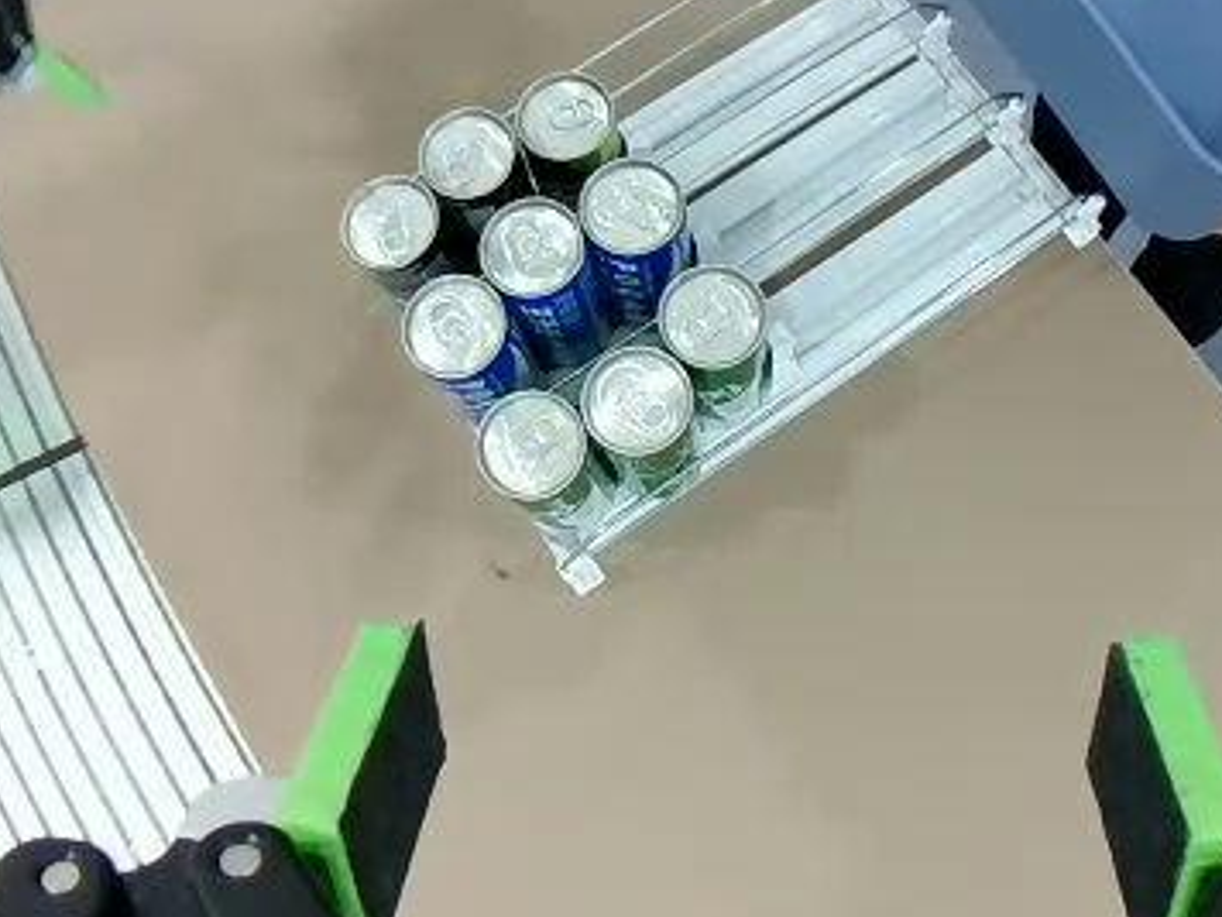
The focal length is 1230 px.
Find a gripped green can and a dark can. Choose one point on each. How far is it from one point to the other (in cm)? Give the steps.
Gripped green can: at (715, 317), depth ≈ 57.9 cm
Dark can: at (629, 200), depth ≈ 59.9 cm
Gap in the image plane ≈ 7.1 cm
Depth gap = 59.9 - 57.9 = 2.0 cm
Distance = √(gap in the image plane² + depth gap²) = √(7.1² + 2.0²) = 7.4 cm
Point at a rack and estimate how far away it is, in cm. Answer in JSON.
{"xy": [852, 166], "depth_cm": 74.9}
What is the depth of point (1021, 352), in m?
0.719
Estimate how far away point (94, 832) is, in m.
0.754
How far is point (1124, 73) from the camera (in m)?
0.442
